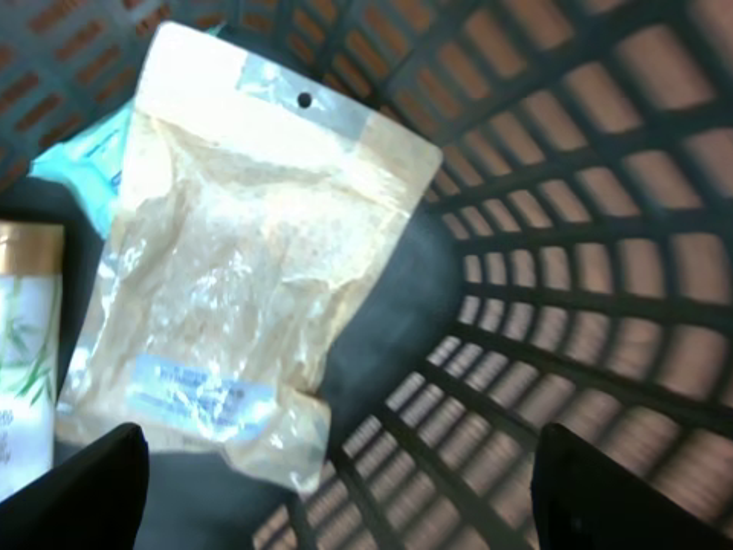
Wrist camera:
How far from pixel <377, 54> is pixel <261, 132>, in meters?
0.073
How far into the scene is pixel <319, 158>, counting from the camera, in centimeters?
26.2
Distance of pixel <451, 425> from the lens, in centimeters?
24.3
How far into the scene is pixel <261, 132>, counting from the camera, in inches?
10.0
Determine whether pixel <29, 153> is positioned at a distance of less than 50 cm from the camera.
yep
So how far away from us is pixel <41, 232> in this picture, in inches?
9.2
